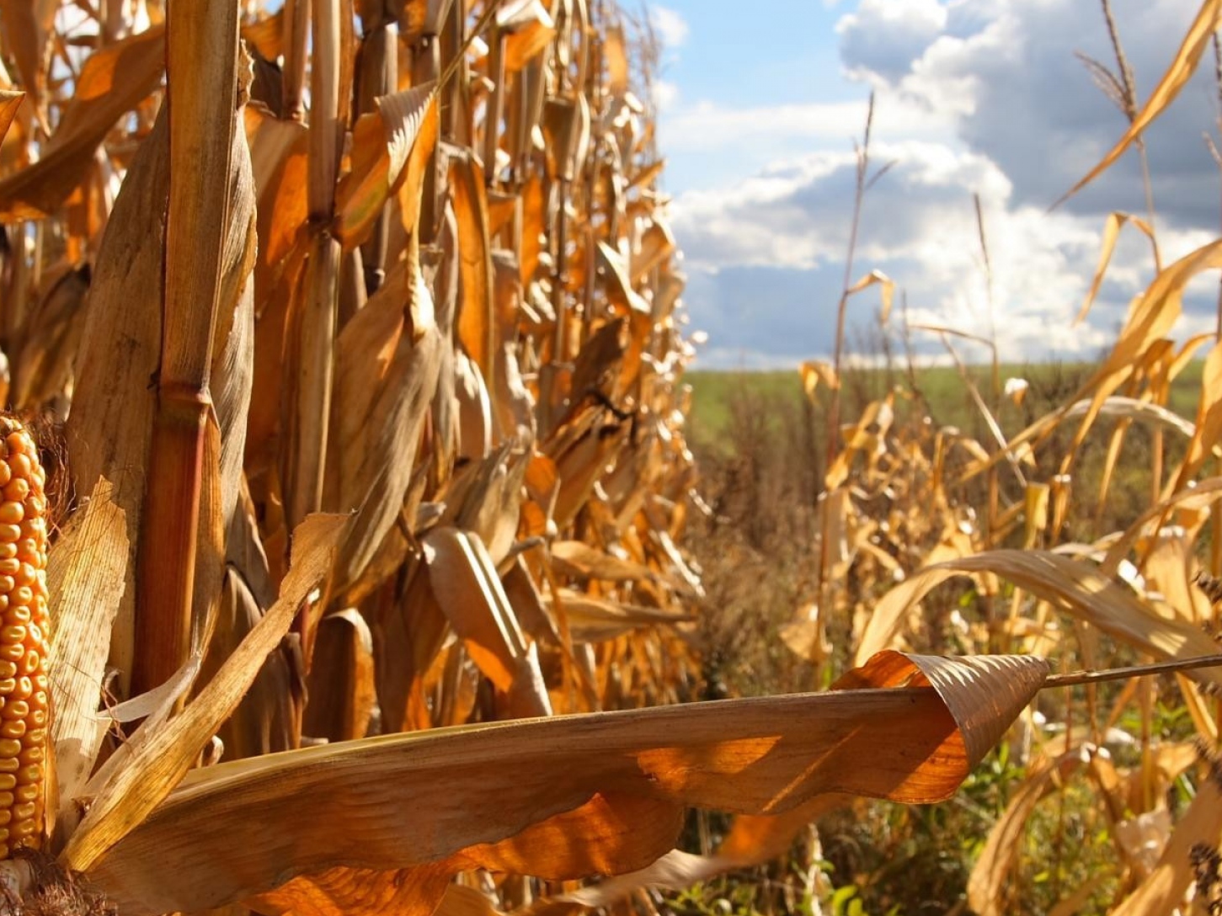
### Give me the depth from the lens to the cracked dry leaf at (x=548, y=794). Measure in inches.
23.7

